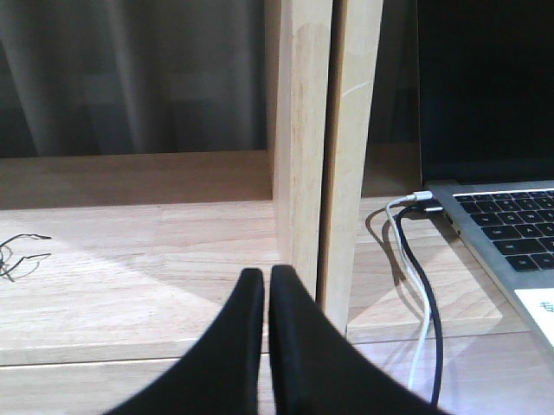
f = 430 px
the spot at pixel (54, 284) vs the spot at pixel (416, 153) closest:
spot at pixel (54, 284)
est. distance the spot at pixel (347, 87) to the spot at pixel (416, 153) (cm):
34.6
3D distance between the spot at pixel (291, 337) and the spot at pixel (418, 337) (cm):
26.2
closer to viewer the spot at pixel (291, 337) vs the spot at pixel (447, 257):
spot at pixel (291, 337)
